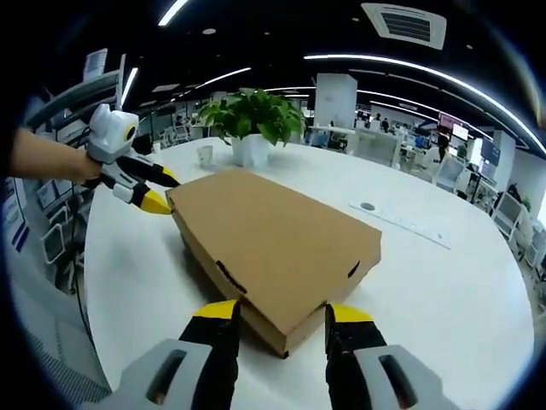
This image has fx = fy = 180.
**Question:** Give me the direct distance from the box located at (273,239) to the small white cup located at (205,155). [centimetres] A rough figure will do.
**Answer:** 64 centimetres

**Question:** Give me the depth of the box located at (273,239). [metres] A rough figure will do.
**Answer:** 0.15 metres

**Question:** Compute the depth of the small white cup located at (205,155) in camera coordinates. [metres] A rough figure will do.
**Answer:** 0.65 metres

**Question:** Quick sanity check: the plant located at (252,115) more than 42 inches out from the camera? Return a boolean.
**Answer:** false

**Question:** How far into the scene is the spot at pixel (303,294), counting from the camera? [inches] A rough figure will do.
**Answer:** 4 inches

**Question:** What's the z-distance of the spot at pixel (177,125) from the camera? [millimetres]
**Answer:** 4595 millimetres

